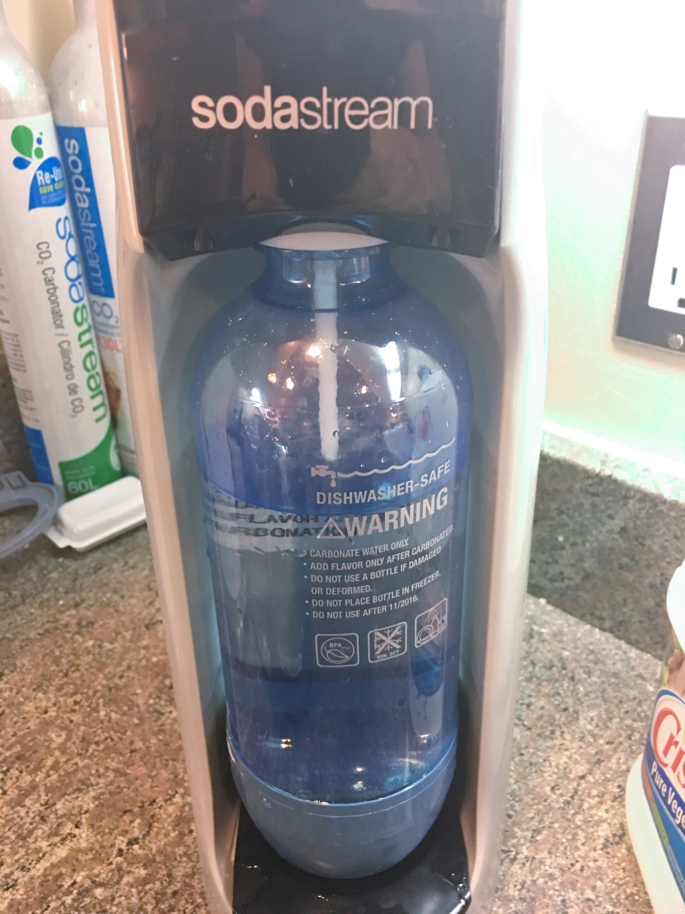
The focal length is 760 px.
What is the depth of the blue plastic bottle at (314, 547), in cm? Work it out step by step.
Edge pixels: (330, 222), (330, 877)
Actual span: about 22.2 cm
Span in pixels = 877 - 222 = 655 px
Depth = focal length * actual span / span in pixels = 760 * 22.2 / 655 = 25.8 cm
